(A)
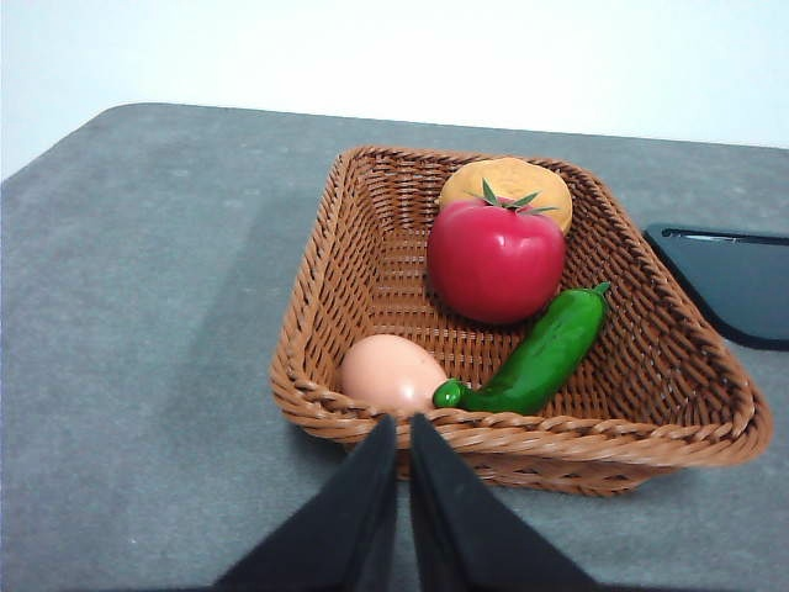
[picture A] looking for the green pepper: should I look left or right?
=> Right.
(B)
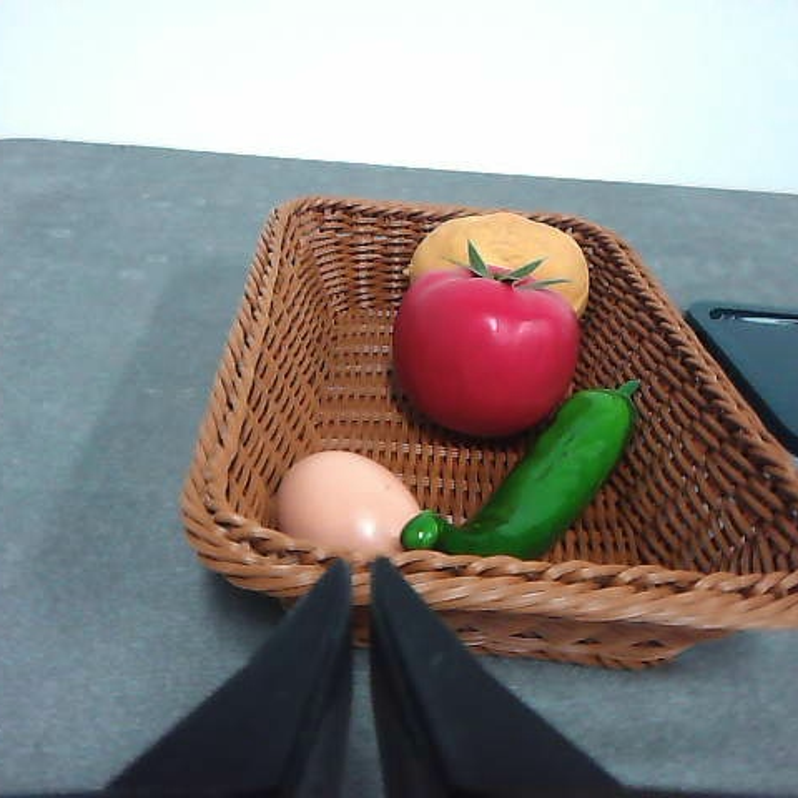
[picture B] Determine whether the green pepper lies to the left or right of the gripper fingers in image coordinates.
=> Right.
